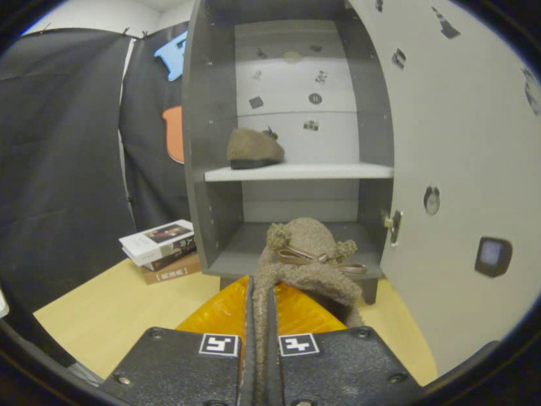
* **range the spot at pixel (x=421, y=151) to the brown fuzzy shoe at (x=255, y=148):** 0.266 m
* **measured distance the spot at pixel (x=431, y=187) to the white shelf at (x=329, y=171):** 0.162 m
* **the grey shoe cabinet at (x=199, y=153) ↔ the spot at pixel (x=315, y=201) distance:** 0.334 m
